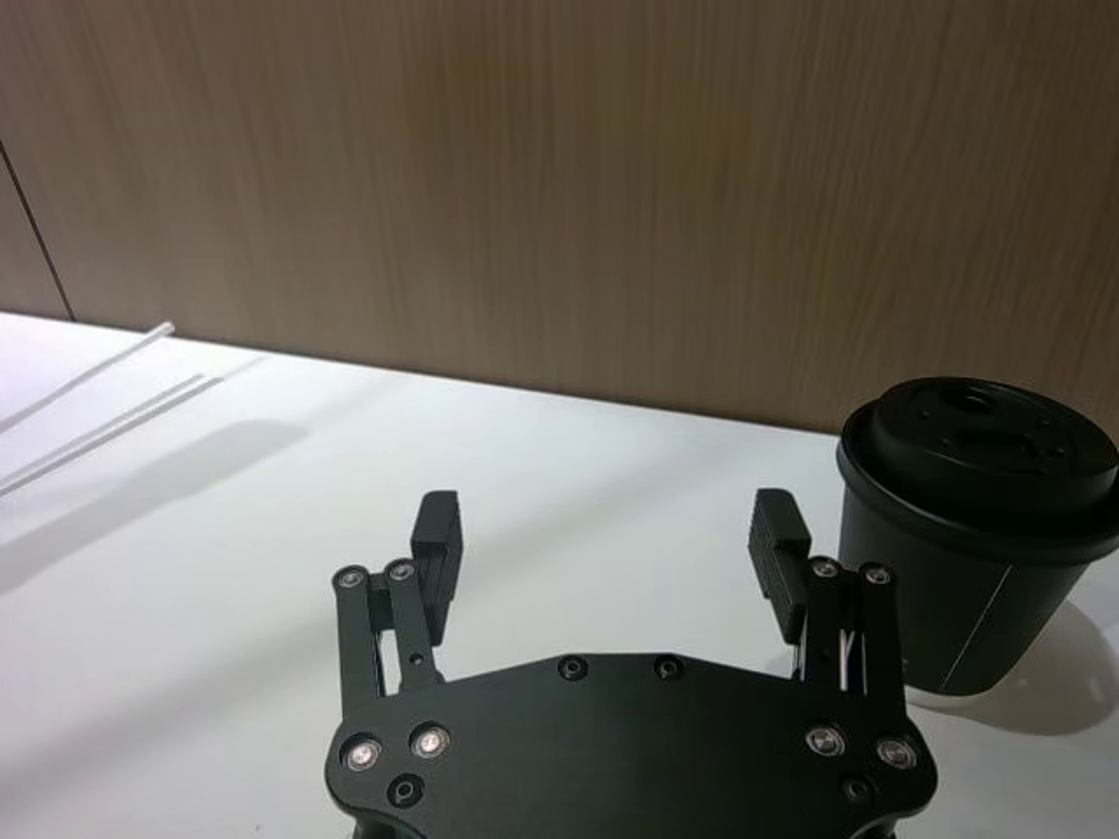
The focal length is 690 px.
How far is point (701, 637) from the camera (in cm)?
30.1
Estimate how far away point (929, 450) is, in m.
0.21
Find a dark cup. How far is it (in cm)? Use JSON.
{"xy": [971, 526], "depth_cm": 19.9}
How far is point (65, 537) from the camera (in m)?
0.36
